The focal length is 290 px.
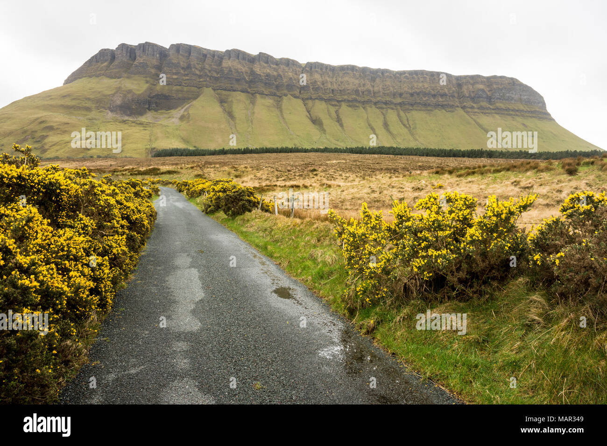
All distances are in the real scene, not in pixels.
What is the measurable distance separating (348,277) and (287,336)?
3.01 m

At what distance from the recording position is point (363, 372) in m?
5.24

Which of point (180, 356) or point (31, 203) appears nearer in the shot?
point (180, 356)

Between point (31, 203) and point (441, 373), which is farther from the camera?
point (31, 203)

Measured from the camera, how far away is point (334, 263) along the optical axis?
1034 cm

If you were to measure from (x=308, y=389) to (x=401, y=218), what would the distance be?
5196 mm

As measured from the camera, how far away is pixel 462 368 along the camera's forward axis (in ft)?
16.3

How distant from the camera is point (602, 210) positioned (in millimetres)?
5324

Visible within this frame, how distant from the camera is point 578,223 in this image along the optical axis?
216 inches

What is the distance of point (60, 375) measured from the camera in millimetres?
4703

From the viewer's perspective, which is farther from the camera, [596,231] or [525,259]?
[525,259]

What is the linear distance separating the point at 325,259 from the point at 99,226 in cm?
793

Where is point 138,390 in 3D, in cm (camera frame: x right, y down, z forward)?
(-264, 268, 455)

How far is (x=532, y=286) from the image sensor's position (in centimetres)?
579

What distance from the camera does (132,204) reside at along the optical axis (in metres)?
13.5

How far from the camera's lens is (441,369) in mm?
5094

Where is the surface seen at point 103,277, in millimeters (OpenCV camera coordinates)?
(-4936, 1342, 7031)

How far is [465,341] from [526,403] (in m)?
1.43

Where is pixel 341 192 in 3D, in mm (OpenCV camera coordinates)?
(4426, -3546, 33562)

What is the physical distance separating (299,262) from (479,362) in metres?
7.51

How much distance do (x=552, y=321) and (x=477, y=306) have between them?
1388 millimetres

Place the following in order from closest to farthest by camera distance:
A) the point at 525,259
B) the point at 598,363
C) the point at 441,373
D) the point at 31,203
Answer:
the point at 598,363 < the point at 441,373 < the point at 525,259 < the point at 31,203

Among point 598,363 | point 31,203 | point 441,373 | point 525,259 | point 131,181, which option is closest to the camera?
point 598,363
